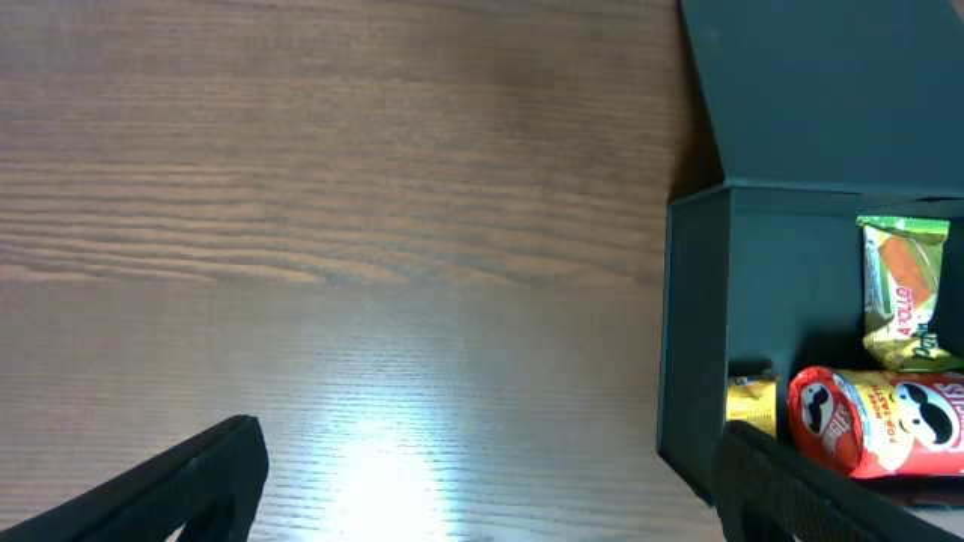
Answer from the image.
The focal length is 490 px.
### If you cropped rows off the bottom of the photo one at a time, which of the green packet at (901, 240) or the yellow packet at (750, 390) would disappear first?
the yellow packet

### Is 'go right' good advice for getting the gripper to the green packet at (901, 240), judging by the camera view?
yes

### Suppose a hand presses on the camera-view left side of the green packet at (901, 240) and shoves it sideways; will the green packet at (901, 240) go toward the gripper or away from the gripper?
away from the gripper

